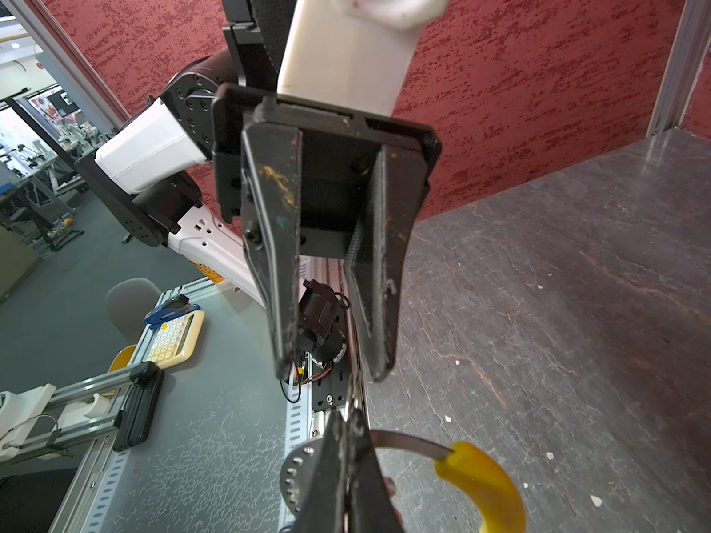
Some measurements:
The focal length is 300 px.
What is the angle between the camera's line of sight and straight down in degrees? 48
